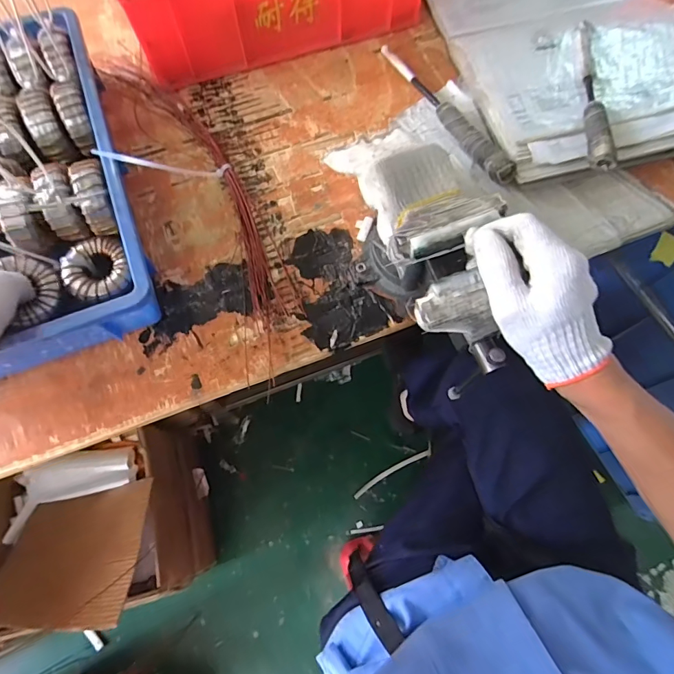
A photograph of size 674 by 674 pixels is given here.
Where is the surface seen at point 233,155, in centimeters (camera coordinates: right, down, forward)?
(-13.1, -23.0, 57.1)

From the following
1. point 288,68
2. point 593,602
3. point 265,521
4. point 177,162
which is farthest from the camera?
point 265,521

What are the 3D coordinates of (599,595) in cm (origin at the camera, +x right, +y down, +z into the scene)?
(23.4, 23.0, 40.1)

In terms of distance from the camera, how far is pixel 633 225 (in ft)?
1.734

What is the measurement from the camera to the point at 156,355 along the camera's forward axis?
0.483 m

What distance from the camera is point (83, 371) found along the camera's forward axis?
476 mm

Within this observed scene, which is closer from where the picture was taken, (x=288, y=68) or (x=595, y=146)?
(x=595, y=146)

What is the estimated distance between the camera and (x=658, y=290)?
748 mm

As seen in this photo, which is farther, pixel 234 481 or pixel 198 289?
pixel 234 481

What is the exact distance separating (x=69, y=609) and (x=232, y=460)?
0.482 m

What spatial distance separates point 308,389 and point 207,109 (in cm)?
79.2

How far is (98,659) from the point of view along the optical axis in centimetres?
102.9

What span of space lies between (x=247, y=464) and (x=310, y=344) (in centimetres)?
79.1

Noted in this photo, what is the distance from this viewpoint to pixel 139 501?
0.823m

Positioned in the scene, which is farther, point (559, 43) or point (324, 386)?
point (324, 386)

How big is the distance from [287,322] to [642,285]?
64.7 centimetres

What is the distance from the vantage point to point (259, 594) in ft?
3.512

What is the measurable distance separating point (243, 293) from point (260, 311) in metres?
0.029

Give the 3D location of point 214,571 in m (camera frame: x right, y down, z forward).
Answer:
(-0.294, 0.565, 1.085)

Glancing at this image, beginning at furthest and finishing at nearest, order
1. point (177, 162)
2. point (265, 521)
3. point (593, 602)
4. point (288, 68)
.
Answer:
point (265, 521)
point (288, 68)
point (177, 162)
point (593, 602)

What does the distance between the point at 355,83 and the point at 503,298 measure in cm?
42.5

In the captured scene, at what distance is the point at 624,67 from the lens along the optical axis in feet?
1.888

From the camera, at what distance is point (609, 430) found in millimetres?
354
